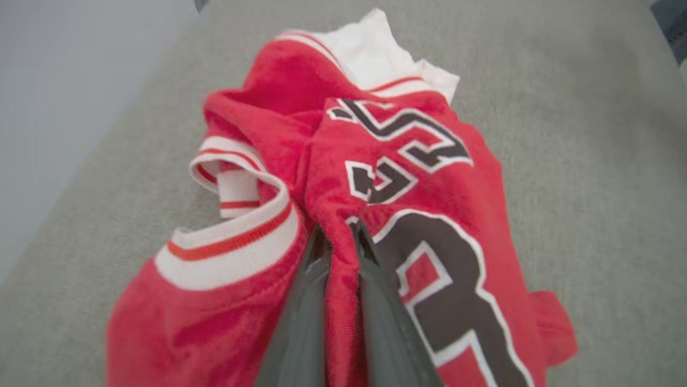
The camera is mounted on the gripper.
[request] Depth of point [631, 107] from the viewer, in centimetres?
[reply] approx. 20.4 centimetres
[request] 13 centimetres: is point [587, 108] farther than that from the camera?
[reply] yes
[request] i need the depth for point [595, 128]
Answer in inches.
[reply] approx. 7.6 inches
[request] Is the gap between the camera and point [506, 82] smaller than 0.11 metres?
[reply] no
